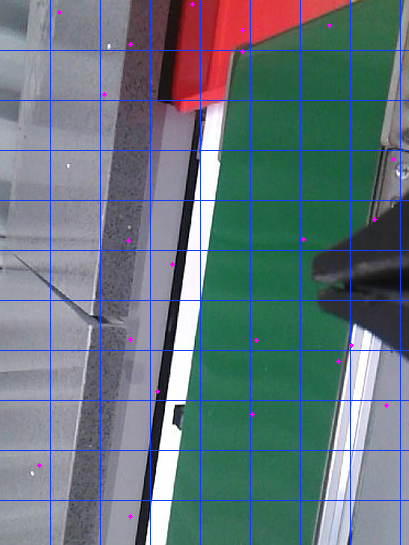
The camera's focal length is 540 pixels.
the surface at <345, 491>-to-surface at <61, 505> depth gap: 12in.
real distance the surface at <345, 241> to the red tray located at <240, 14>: 19in.
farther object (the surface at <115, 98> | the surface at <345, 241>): The surface at <115, 98>.
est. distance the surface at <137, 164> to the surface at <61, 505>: 14in.
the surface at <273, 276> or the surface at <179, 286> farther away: The surface at <179, 286>.
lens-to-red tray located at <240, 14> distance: 20in.
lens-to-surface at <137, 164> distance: 21in.
